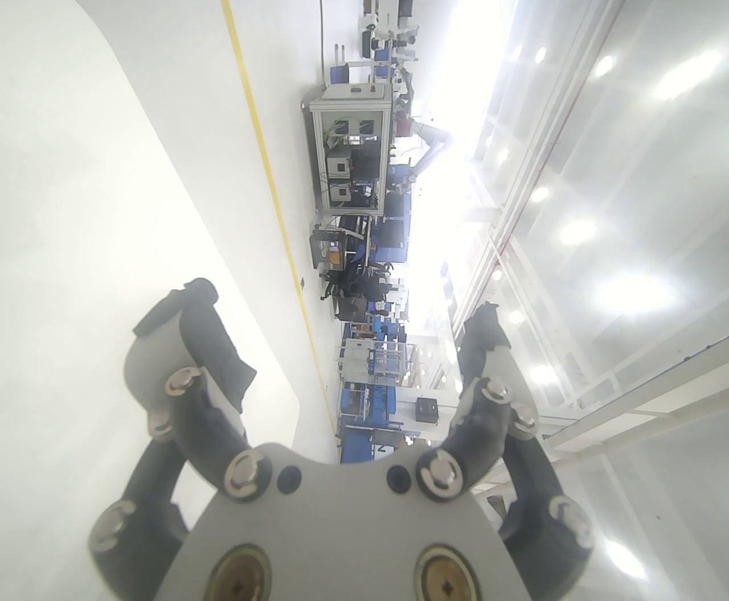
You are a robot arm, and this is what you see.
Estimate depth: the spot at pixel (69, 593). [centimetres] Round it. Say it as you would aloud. twenty-two centimetres
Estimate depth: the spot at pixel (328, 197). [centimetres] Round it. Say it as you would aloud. three hundred nineteen centimetres
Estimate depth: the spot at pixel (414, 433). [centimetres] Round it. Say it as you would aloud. five hundred ninety-nine centimetres
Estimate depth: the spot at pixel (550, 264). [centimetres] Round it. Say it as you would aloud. four hundred seventy centimetres
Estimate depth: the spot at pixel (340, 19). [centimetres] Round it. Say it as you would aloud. three hundred seventy-four centimetres
